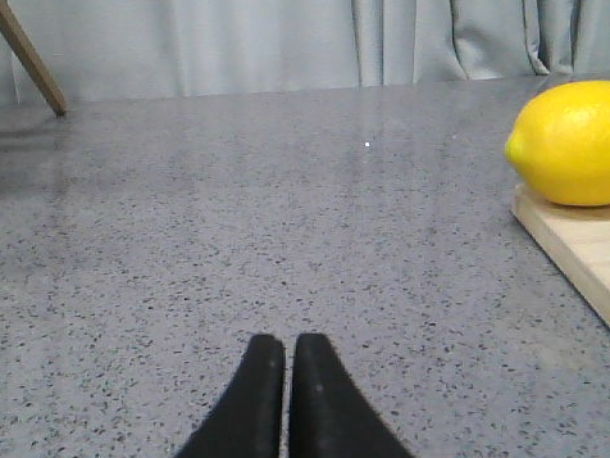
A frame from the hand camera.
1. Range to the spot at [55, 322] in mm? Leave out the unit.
300
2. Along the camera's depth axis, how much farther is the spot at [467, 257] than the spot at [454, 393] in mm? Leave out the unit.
93
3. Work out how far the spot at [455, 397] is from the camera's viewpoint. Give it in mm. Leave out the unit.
243
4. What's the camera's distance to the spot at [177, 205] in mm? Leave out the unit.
419
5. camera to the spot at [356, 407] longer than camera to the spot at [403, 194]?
no
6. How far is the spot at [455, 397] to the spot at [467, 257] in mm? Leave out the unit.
110
